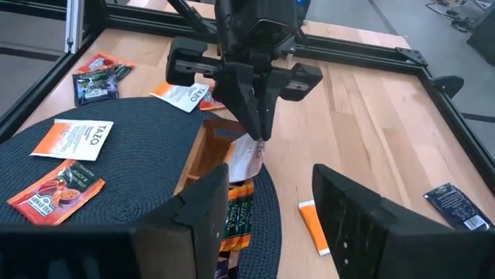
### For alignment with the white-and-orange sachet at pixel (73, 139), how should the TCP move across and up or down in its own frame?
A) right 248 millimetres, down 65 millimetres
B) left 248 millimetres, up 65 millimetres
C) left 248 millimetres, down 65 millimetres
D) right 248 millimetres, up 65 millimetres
C)

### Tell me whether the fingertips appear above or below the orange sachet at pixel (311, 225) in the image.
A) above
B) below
A)

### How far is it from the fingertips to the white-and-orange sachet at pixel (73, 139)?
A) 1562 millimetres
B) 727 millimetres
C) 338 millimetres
C)

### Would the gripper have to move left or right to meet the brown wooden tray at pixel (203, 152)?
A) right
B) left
B)

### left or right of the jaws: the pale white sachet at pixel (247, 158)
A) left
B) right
A)

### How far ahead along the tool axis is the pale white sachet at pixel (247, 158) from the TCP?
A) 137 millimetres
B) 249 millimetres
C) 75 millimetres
A)

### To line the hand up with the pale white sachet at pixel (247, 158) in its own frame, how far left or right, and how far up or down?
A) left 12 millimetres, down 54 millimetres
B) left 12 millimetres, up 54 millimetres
A)

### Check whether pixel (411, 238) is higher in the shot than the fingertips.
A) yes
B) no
B)

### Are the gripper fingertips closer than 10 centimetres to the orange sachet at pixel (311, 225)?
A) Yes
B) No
B)

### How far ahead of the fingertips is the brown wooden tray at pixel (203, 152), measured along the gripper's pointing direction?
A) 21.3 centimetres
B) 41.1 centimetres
A)

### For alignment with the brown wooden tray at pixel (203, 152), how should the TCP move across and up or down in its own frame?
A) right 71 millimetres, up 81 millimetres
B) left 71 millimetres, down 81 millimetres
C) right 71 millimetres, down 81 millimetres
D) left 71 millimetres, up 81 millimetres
B)

